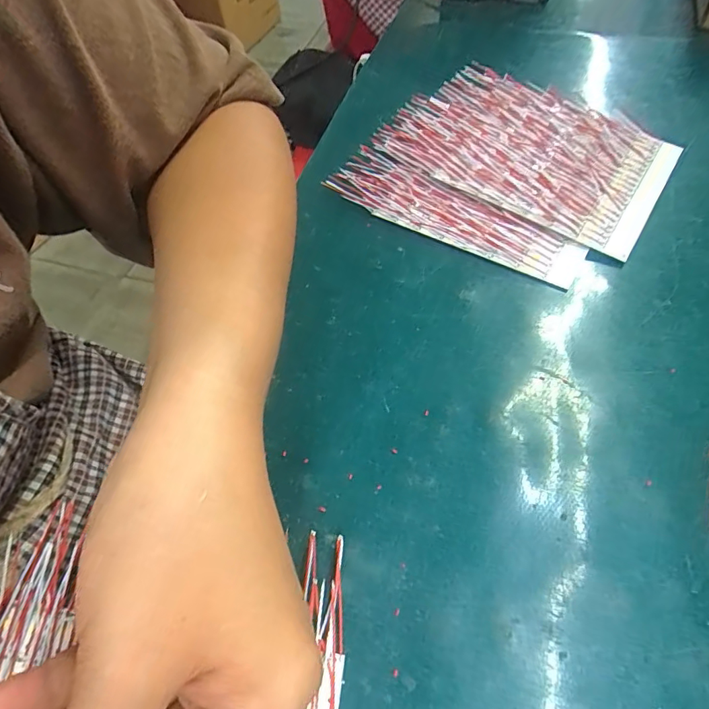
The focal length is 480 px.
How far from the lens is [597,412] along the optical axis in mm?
242

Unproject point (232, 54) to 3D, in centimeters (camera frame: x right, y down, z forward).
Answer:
(-6.2, -15.2, 24.1)

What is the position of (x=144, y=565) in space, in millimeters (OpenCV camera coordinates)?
(-51, 51, 115)

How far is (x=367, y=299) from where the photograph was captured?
11.43 inches

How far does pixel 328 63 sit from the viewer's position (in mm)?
763

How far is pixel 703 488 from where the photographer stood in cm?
21.7

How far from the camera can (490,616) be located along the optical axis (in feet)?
0.630

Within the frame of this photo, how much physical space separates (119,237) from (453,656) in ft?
0.807

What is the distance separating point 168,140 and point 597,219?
265mm

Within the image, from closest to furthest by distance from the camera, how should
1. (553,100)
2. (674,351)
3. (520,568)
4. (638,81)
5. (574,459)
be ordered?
(520,568) → (574,459) → (674,351) → (553,100) → (638,81)

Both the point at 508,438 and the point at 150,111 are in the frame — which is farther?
the point at 508,438

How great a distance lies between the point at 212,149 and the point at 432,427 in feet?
0.562

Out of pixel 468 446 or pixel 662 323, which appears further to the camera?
pixel 662 323

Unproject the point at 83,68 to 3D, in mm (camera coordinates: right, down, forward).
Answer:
(-100, -106, 175)

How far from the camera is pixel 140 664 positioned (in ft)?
0.361

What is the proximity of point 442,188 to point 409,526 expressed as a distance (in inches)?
9.01

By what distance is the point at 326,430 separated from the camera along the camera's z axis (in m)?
0.243

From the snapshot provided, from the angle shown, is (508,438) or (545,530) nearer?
(545,530)

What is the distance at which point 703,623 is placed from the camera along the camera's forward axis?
187mm

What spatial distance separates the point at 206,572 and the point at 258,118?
22.0cm

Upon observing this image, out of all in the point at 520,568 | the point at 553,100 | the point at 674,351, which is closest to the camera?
the point at 520,568

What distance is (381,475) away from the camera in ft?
0.748

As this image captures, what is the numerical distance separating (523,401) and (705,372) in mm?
100
